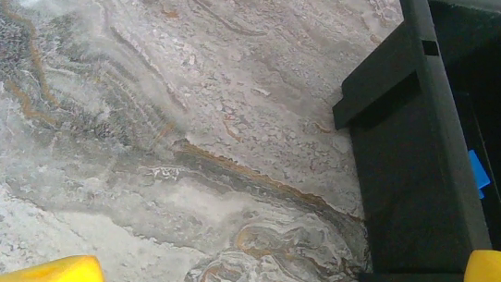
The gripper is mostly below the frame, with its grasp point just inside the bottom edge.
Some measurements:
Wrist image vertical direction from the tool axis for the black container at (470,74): Up.
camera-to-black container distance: 222 mm.
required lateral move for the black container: Right.
